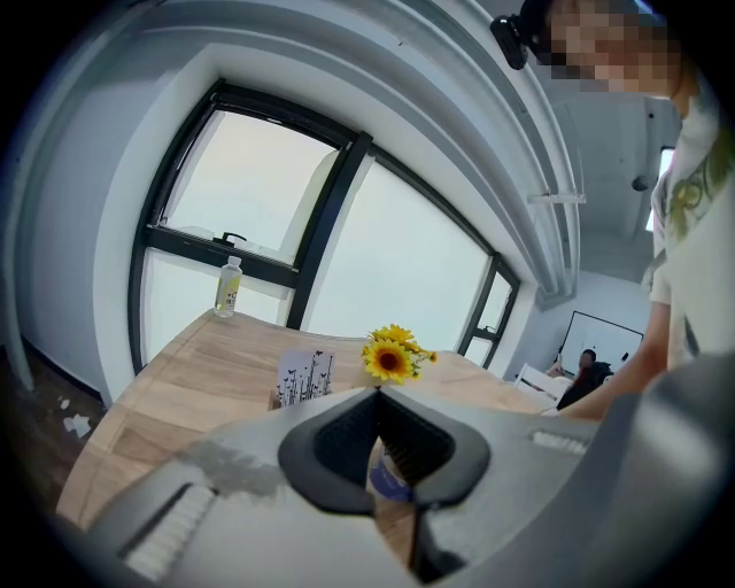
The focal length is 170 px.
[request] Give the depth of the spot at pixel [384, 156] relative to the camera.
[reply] 87.2 cm
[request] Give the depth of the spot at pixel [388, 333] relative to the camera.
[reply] 42.5 cm
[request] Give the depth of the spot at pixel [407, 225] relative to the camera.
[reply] 109.4 cm
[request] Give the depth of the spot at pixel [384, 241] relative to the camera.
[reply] 105.4 cm
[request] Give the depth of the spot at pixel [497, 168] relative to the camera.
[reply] 82.3 cm
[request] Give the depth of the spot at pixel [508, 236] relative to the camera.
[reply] 115.6 cm
